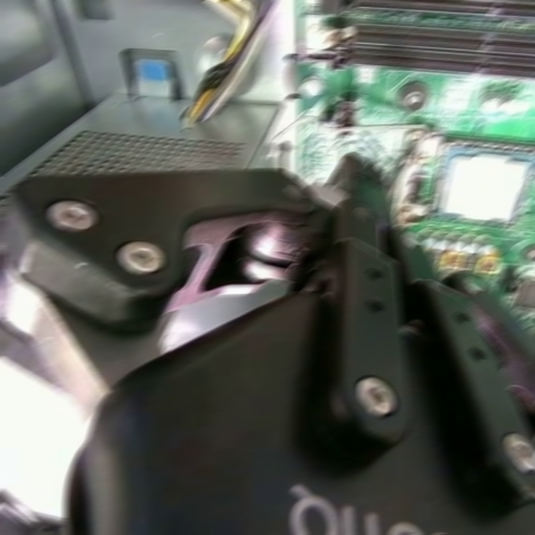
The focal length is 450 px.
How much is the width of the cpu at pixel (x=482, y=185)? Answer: That'd be about 4.0 centimeters.
